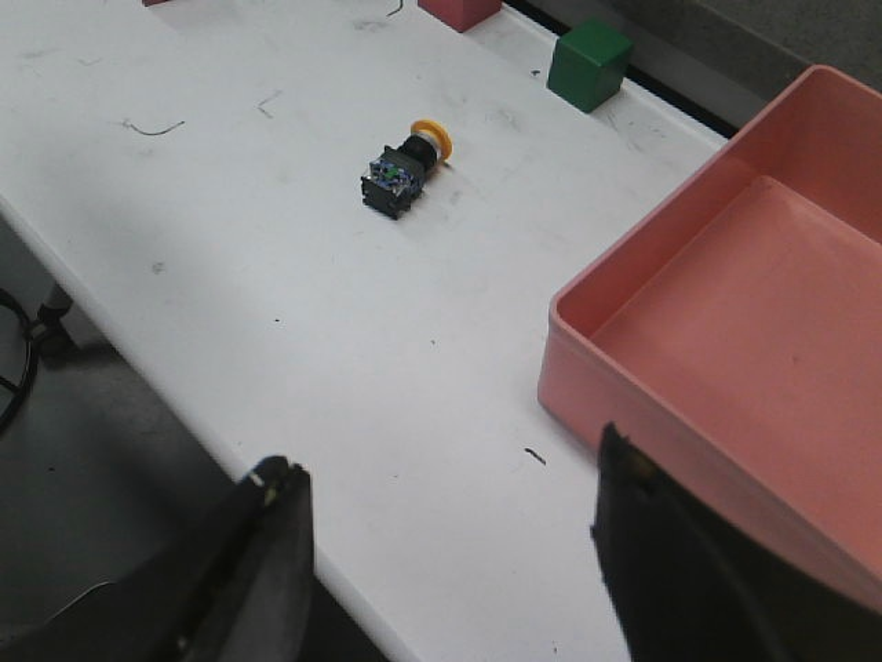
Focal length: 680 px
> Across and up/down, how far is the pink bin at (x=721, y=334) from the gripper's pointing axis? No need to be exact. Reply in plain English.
Move 19 cm right and 11 cm down.
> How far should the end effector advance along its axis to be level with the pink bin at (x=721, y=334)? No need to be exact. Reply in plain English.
Something like 34 cm.
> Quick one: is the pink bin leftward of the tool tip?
No
